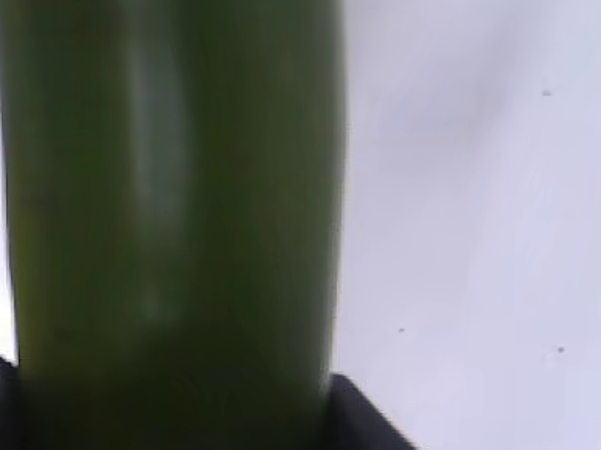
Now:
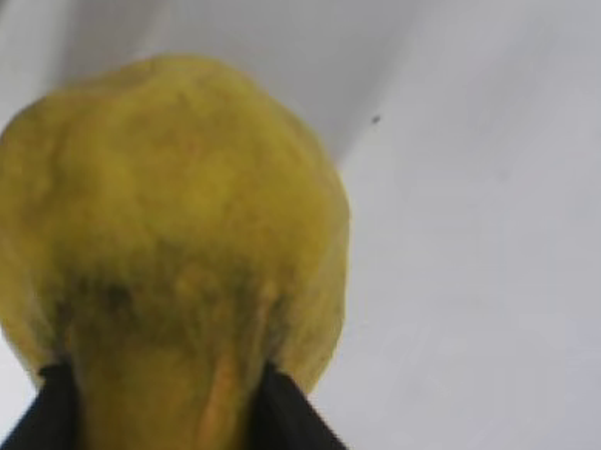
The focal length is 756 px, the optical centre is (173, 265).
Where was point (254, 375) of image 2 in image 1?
moved
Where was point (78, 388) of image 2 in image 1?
on the gripper
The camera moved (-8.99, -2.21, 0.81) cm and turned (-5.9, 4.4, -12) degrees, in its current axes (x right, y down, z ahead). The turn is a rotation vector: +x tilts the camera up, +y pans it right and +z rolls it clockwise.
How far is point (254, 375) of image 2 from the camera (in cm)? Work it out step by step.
In image 1: it moved, so can't triangulate
Depth ≈ 10.6 cm
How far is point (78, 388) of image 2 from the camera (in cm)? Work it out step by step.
In image 1: it moves with the camera, so can't triangulate
Depth ≈ 10.8 cm
